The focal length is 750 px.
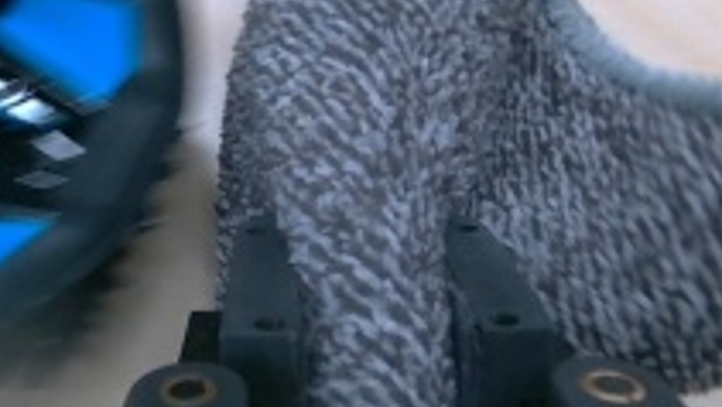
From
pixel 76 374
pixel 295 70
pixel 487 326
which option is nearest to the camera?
pixel 487 326

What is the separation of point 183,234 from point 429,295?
67mm

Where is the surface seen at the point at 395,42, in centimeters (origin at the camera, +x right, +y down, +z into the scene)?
(0.4, -2.0, 9.6)

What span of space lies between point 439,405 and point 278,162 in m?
0.035

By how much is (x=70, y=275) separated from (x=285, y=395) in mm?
36

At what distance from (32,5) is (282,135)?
0.175ft

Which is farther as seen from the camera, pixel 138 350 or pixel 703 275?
pixel 138 350

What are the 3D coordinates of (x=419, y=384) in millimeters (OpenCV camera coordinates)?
(6, 19, 76)

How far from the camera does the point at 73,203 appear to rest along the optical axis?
0.307ft

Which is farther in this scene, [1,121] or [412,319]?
[1,121]

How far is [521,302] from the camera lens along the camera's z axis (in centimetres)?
7.8

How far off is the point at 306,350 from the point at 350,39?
4.0 cm

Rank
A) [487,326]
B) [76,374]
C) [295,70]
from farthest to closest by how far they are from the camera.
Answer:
[76,374], [295,70], [487,326]

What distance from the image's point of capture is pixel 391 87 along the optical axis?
94mm

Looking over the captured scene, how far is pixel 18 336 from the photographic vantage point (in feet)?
0.413

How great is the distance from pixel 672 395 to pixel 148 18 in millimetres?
82

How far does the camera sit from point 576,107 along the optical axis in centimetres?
9.9

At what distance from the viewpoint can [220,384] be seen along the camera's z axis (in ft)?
0.223

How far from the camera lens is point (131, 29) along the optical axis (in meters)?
0.108

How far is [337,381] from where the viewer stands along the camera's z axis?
7.7cm

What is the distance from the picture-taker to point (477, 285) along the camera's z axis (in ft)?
0.265

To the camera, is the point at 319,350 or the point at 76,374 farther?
the point at 76,374

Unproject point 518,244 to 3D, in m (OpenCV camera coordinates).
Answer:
(0.020, 0.005, 0.099)
